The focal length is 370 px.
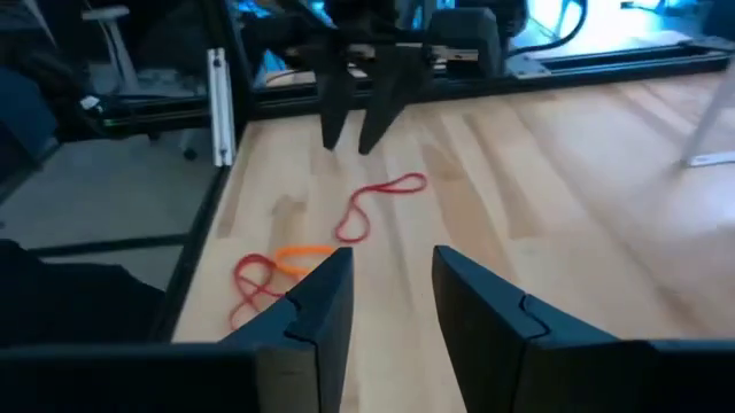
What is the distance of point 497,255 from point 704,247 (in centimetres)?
16.9

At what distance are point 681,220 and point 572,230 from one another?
0.320ft

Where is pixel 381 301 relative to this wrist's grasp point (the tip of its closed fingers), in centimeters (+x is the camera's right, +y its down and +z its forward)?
(0.3, 5.8, 18.5)

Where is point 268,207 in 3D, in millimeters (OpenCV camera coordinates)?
(-101, 3, 392)

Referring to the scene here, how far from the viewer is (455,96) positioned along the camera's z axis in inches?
21.32

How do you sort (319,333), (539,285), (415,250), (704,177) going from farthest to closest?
(704,177) > (415,250) > (539,285) > (319,333)

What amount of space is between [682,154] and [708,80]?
23.0cm

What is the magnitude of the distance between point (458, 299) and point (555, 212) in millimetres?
309

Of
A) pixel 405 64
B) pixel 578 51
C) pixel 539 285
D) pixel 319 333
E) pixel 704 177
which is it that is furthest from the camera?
pixel 578 51

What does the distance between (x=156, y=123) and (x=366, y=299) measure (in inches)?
17.19

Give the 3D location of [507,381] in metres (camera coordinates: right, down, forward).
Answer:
(0.025, 0.032, 0.066)

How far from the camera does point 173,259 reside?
34.4cm

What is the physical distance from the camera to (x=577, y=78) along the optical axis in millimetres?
539

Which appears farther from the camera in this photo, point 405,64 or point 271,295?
point 271,295

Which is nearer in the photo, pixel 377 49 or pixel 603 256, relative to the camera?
pixel 377 49

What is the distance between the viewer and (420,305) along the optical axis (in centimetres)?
28.8

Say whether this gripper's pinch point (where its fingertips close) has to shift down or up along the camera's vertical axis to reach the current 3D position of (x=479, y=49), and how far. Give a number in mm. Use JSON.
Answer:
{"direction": "up", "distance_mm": 116}

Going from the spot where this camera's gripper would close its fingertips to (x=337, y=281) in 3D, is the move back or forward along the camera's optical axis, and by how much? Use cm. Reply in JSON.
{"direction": "back", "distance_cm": 2.9}

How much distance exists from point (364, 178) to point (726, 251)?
323mm

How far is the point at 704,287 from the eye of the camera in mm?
279

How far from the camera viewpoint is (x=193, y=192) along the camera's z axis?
16.80 inches

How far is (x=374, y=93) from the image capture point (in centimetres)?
26.9

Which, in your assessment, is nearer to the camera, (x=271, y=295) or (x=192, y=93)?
(x=271, y=295)

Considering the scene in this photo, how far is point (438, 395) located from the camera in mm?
237

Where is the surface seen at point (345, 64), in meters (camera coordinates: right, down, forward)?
(-0.015, -0.110, 0.296)

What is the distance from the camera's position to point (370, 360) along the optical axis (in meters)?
0.258

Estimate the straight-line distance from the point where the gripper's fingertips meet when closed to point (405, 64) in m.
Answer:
0.188
